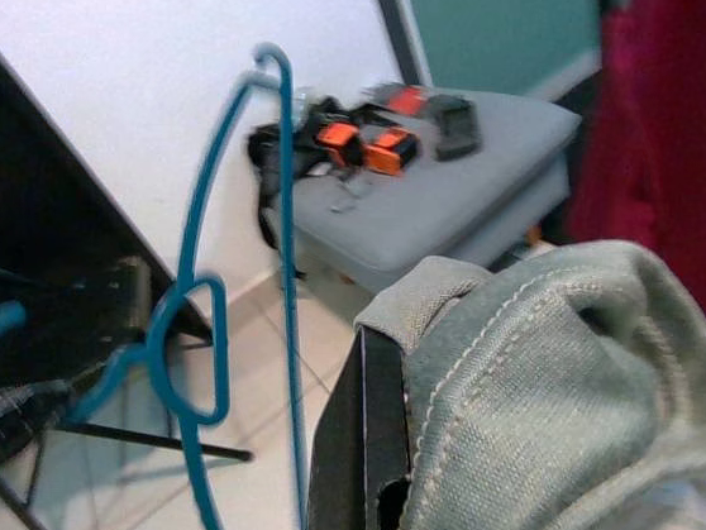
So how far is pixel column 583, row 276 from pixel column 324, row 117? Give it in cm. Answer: 117 cm
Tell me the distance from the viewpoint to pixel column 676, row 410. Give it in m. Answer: 0.09 m
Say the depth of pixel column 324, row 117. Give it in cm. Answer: 119 cm
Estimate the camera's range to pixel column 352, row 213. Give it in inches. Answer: 39 in
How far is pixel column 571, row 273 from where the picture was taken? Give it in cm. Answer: 8 cm
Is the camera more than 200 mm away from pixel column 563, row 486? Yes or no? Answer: No
